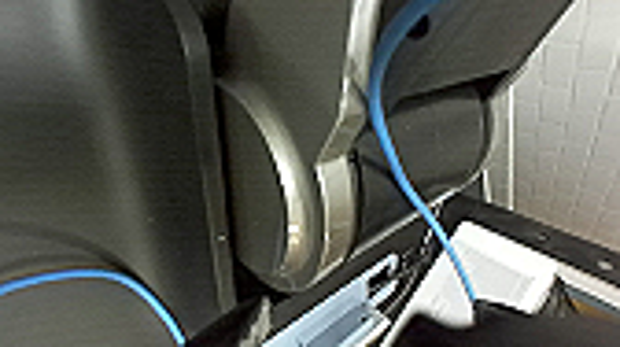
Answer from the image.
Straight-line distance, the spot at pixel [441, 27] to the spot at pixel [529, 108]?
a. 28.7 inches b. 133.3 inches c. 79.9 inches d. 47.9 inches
d
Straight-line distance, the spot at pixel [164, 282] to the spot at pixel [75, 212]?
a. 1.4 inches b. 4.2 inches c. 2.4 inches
c
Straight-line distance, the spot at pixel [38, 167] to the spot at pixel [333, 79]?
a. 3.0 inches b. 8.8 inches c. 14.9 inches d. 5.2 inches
d
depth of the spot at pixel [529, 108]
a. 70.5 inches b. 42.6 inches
b
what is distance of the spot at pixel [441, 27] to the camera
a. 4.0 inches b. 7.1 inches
a
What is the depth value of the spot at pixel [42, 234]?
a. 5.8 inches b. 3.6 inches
a
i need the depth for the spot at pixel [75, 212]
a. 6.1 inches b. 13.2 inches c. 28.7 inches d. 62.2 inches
a
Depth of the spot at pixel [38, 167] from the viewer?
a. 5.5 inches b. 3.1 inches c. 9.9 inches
a
